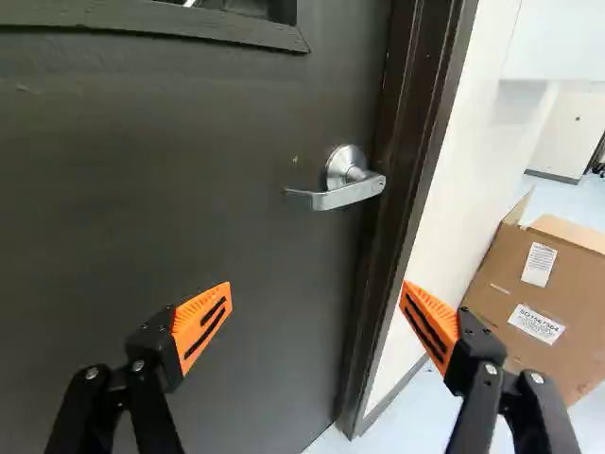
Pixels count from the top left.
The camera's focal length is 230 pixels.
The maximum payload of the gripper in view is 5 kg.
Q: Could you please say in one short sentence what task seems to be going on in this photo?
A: The gripper seems to be approaching a door handle to open the door.
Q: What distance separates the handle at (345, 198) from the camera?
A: 28.6 cm
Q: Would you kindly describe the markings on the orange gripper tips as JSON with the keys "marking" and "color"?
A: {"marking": "long slots or stripes", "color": "black"}
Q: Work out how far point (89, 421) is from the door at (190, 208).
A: 20.8 cm
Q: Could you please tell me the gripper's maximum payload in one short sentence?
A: The gripper's maximum payload is 5 kg.
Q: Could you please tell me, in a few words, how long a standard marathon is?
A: About 42.2 kilometres
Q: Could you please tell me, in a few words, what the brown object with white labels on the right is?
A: A cardboard box
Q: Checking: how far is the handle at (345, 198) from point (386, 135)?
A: 15.4 cm
